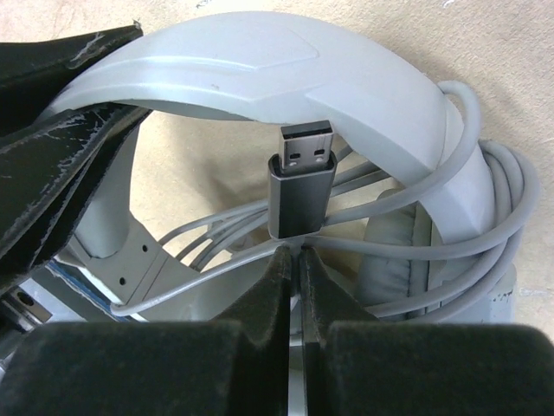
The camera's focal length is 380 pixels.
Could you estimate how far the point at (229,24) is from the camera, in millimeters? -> 98mm
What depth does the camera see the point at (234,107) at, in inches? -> 3.3in
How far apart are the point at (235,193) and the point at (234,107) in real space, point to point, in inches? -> 5.9in
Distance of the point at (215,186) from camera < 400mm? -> Yes
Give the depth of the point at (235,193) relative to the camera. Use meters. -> 0.231m
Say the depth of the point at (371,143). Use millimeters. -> 88mm
